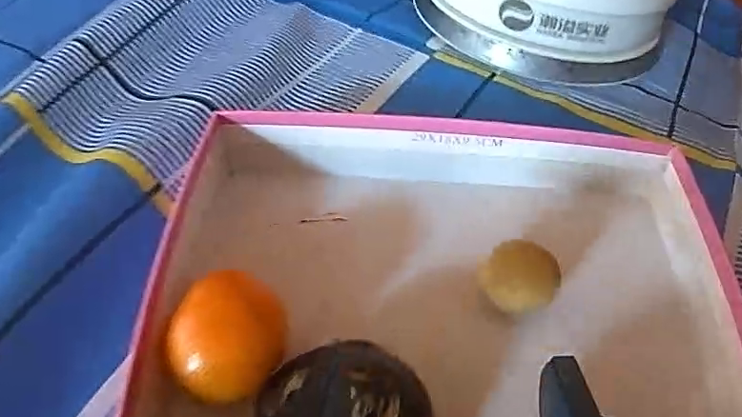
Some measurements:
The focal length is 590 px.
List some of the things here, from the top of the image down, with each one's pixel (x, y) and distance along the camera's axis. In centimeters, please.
- small brown longan: [519, 276], 18.2 cm
- orange fruit: [227, 333], 14.9 cm

